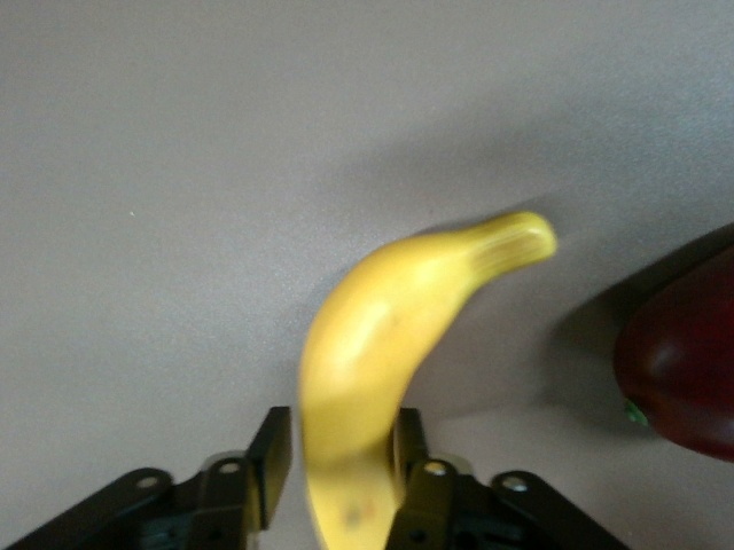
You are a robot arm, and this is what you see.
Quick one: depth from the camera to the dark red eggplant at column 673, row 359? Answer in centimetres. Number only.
12.7
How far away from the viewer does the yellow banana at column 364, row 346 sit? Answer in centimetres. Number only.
14.6
